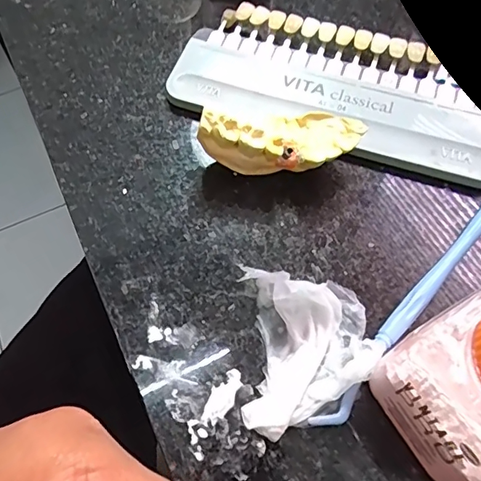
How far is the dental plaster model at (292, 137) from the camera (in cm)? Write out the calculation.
Opposite edges: (196, 138), (358, 143)
Actual span ≈ 6.4 cm
Span in the image = √((358 − 196)² + (143 − 138)²) = 162 px
Focal length ≈ 480 px
Distance = focal length × actual span ÷ span in the image = 480 × 6.4 ÷ 162 = 19.0 cm
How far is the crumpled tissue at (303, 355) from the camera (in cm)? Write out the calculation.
Opposite edges: (275, 272), (275, 442)
Actual span ≈ 5.7 cm
Span in the image = 442 − 272 = 170 px
Distance = focal length × actual span ÷ span in the image = 480 × 5.7 ÷ 170 = 16.1 cm
